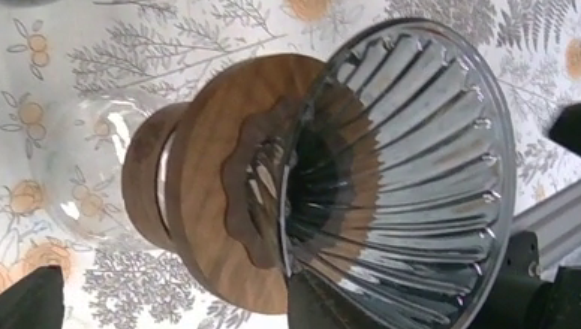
The distance from the camera to the surface at [487, 326] is 550 millimeters.
The z-distance from the camera to the surface at [430, 120] is 238 millimeters.
Judging by eye, the surface at [361, 144] is 247 millimeters from the camera.
Looking at the surface at [393, 228] and the surface at [92, 154], what sits nearer the lens is the surface at [393, 228].
